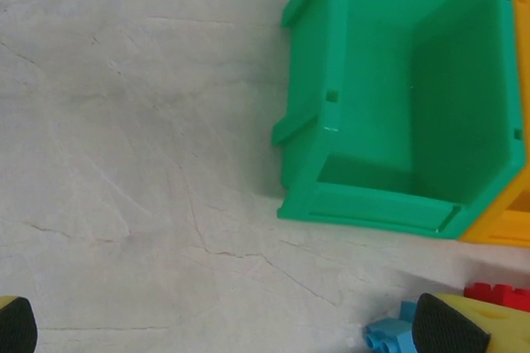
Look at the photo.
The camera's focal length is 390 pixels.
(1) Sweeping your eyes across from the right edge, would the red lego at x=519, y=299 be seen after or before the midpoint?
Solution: before
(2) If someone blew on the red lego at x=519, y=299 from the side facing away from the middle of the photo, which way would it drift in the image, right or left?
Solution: left
